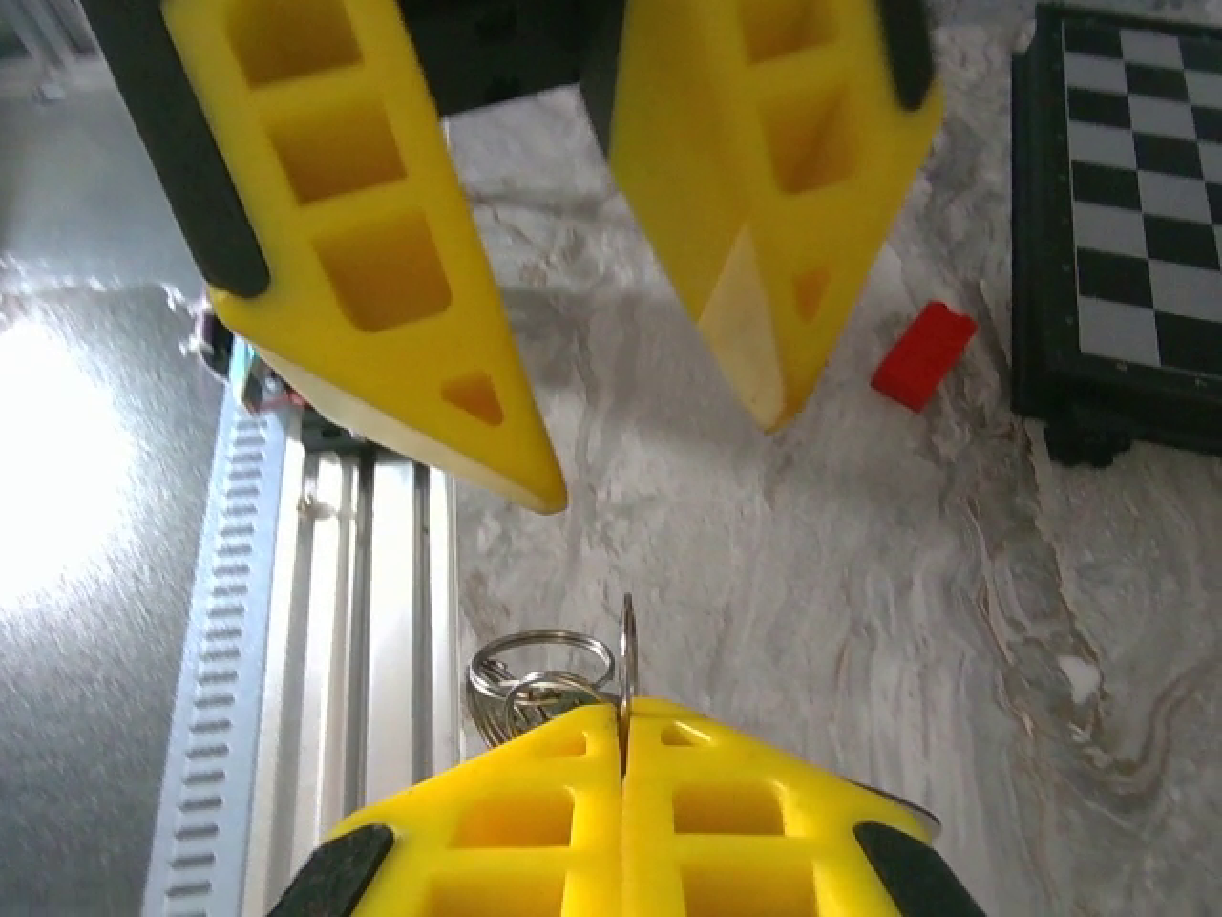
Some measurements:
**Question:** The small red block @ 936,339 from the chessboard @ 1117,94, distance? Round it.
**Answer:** 25 centimetres

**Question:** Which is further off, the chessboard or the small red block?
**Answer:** the chessboard

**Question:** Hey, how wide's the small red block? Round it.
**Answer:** 3 centimetres

